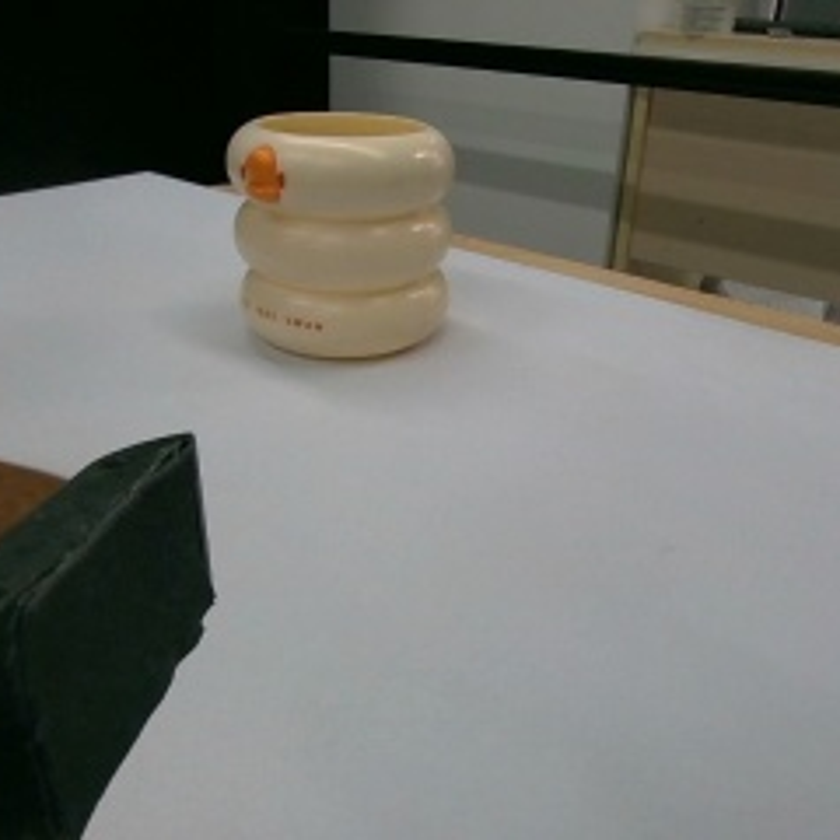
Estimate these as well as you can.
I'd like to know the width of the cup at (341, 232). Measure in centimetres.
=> 9.7
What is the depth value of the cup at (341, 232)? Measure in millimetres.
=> 324
